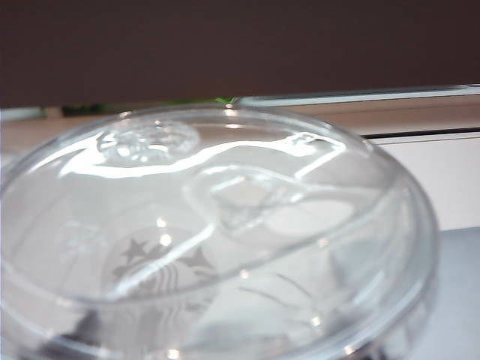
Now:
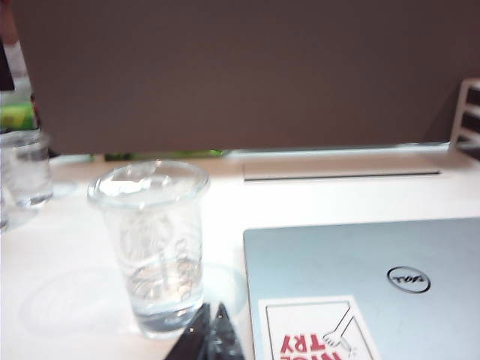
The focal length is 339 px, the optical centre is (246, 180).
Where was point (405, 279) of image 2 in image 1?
out of view
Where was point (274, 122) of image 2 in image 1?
[309, 55]
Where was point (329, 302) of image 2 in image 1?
out of view
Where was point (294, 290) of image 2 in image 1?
out of view
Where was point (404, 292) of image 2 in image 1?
out of view
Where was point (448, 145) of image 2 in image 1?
out of view
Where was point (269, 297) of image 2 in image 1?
out of view
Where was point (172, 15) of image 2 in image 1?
out of view
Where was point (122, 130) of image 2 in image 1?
[85, 67]
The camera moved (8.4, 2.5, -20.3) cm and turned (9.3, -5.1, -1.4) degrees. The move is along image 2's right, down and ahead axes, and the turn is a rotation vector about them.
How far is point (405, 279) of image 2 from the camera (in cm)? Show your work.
In image 1: out of view, so can't triangulate
Depth by eye ≈ 34.5 cm
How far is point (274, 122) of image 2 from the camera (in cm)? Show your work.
In image 1: (309, 55)
Lens distortion: small
Corrected for the turn = (309, 55) rotated by (-9.3, 5.1, 1.4) degrees = (340, 114)
Parallax in x = 340 - 274 = 66 px
Pixels from centre = 340 - 246 = 94 px
Depth = (focal length × move right - pixels from centre × move ahead) / parallax = (339 × 8.4 - 94 × (-20.3)) / 66 = (2847.6 - (-1908.2)) / 66 = 4755.8 / 66 = 72.1 cm
